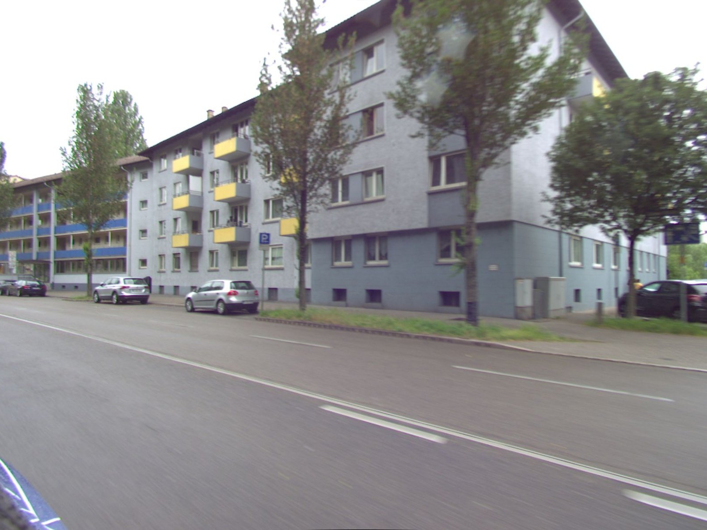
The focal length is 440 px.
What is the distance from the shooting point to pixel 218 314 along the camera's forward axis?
18.8 metres

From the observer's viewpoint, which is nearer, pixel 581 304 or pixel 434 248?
pixel 434 248

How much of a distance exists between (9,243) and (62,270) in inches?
338

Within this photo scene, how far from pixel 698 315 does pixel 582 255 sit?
792 cm

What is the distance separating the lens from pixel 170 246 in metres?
32.7

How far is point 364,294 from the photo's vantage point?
1956 cm

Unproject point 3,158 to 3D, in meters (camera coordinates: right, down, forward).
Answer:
(-35.60, -10.53, 45.81)

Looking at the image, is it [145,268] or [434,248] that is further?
[145,268]

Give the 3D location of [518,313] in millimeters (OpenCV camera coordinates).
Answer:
(5540, 1597, 14706)

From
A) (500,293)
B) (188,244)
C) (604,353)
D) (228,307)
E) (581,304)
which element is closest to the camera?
(604,353)

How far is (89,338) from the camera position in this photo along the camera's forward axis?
12.3 metres

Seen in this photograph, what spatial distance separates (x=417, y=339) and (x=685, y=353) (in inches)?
230

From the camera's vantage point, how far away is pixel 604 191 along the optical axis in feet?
47.3

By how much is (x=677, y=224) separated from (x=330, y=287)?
543 inches

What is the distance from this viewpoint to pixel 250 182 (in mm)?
27783

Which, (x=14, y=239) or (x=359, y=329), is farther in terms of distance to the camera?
(x=14, y=239)

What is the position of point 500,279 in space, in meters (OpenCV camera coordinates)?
(5.10, 0.48, 15.14)

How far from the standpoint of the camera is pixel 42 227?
53103 millimetres

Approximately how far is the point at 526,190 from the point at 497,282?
3404mm

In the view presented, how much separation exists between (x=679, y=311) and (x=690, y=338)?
255 cm

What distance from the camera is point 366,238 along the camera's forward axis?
64.5ft

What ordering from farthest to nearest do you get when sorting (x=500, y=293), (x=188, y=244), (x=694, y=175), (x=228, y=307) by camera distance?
(x=188, y=244) > (x=228, y=307) > (x=500, y=293) > (x=694, y=175)

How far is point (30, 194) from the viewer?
5208 centimetres
